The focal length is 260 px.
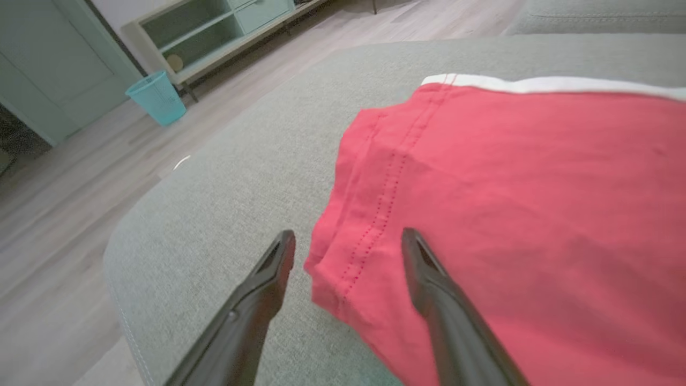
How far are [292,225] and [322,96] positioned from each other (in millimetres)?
189

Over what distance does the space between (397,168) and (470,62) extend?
0.729ft

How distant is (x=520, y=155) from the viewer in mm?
95

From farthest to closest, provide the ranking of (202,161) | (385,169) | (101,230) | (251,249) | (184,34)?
(184,34) → (101,230) → (202,161) → (251,249) → (385,169)

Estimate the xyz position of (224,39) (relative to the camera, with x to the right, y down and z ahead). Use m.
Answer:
(-0.830, -1.074, 1.842)

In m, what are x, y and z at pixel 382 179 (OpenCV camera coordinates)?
(0.016, -0.005, 0.110)

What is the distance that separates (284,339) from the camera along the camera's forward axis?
143mm

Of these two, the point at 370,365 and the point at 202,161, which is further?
the point at 202,161

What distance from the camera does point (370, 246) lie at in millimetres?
105

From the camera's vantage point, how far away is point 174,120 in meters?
1.63

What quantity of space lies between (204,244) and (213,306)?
5.6cm

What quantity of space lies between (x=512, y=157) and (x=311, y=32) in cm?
219.8

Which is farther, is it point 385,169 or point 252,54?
point 252,54

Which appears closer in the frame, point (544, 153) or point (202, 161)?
point (544, 153)

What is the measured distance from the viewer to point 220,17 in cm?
163.0

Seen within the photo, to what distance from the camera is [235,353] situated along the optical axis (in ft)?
0.20

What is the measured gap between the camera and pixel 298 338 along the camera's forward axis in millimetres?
140

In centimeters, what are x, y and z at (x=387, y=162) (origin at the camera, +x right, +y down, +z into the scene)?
(1.8, -1.2, 11.0)

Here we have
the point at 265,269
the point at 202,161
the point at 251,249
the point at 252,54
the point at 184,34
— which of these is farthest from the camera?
the point at 252,54

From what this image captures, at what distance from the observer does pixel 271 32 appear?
217.3cm

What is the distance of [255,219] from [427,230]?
0.15 metres

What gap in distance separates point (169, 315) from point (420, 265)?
7.61 inches

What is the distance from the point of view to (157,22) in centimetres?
156.2
